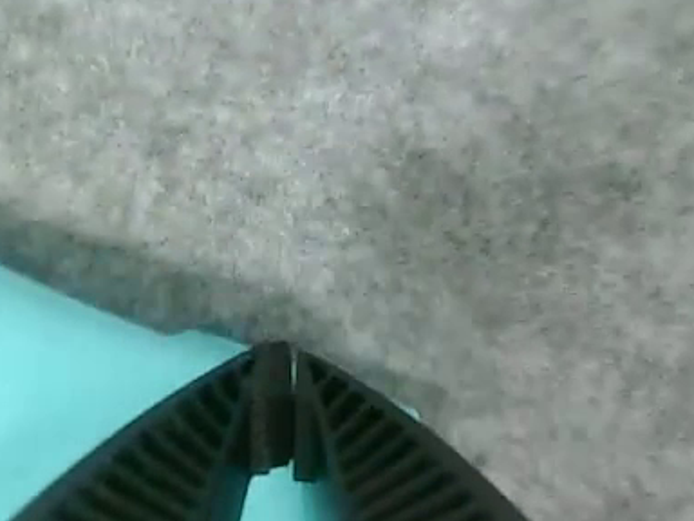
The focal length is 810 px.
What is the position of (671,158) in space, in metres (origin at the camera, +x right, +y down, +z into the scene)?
(0.060, -0.019, 0.150)

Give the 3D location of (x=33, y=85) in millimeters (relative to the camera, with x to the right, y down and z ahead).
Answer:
(-54, -30, 139)

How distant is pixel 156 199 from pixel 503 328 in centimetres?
6.9

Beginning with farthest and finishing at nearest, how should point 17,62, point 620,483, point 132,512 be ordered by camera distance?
point 620,483 → point 17,62 → point 132,512

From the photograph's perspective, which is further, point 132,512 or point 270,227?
point 270,227

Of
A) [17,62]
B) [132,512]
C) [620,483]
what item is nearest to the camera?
[132,512]

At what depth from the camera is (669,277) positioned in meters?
0.156

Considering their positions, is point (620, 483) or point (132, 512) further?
point (620, 483)

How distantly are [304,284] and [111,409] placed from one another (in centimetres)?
4.0

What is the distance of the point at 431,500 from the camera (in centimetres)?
9.7

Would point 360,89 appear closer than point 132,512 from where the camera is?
No

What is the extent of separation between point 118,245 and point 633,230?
0.313 feet

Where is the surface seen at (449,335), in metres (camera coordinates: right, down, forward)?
(0.020, 0.014, 0.156)

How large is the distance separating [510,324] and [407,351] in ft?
0.067

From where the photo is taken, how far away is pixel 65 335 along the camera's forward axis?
0.140 m

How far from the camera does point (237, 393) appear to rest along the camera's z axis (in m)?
0.121

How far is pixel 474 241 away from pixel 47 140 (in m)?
0.078

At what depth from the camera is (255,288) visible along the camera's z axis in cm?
15.1

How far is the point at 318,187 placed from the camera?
0.147 m

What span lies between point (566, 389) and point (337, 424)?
0.063 m

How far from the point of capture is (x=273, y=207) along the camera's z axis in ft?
0.484

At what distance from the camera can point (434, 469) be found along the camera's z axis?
0.102 metres

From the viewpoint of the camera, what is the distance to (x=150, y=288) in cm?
15.0
